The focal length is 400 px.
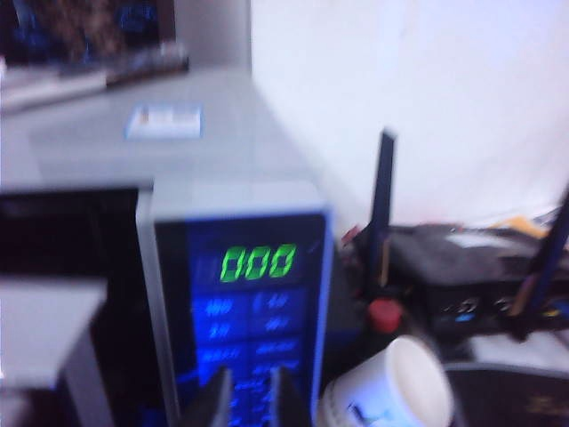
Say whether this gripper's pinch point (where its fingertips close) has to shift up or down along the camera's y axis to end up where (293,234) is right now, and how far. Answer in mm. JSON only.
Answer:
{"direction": "up", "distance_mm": 27}

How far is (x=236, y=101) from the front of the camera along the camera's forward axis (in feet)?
1.043

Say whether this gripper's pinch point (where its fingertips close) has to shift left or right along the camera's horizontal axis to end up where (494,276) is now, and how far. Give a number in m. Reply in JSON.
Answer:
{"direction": "right", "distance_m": 0.219}

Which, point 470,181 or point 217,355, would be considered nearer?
point 217,355

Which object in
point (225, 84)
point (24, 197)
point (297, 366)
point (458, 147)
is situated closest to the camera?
point (24, 197)

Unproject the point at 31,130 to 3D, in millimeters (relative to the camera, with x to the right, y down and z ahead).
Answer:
(-152, -48, 239)

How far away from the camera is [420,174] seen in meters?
0.641

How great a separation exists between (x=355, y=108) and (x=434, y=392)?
1.275ft

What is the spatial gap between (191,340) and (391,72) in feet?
1.584

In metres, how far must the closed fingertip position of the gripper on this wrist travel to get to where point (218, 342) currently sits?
0.110

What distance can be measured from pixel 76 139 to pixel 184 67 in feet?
0.624

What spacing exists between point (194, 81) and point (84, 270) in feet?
0.754

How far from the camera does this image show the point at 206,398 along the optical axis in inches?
3.28

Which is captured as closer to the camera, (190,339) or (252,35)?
(190,339)

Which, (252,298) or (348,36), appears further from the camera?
(348,36)

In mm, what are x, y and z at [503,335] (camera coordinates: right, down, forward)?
(214, 124, 406)

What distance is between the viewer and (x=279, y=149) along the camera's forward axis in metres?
0.231

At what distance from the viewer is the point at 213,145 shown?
23.0cm

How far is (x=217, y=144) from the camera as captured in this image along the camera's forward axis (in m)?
0.232

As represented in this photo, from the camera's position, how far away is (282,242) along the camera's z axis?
0.180 metres

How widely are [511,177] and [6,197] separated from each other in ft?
2.258

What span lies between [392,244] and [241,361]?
1.018 feet

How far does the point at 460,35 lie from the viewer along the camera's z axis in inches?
21.54

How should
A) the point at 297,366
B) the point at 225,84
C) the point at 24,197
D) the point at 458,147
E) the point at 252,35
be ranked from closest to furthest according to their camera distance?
the point at 24,197, the point at 297,366, the point at 225,84, the point at 252,35, the point at 458,147

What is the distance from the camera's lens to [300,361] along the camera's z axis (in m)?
0.217

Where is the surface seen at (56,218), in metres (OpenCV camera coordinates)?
(-0.107, 0.003, 0.187)

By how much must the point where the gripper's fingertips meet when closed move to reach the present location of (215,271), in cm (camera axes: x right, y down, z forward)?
(-2.4, -1.1, 8.4)
